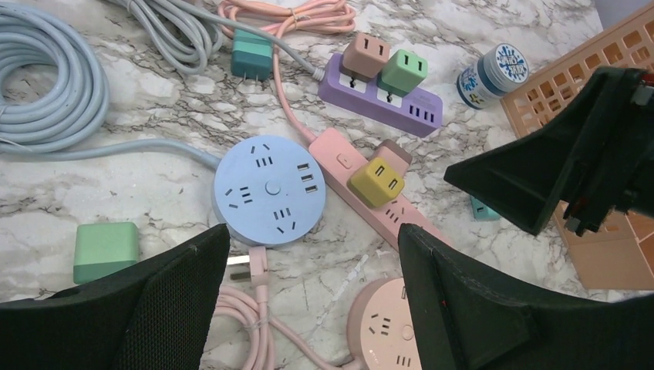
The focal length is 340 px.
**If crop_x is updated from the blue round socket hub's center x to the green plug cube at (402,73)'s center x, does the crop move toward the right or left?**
Right

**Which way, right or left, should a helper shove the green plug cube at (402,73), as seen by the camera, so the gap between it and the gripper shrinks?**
Left

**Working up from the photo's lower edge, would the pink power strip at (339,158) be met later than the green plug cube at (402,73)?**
No

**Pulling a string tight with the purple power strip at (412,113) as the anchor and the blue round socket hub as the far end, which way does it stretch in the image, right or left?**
Left

